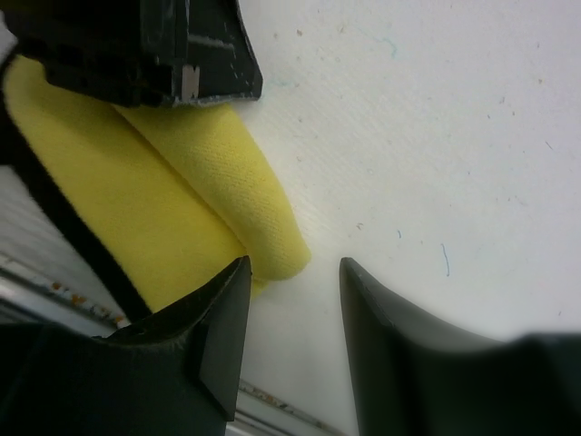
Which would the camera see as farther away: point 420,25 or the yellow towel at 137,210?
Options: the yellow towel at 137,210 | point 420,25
point 420,25
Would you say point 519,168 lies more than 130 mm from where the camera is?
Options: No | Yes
Yes
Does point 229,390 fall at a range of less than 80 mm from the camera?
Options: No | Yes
No
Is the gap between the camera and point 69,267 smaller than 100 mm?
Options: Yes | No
No
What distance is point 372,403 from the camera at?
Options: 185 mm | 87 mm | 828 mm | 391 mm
87 mm
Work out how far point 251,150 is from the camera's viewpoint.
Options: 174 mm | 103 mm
174 mm
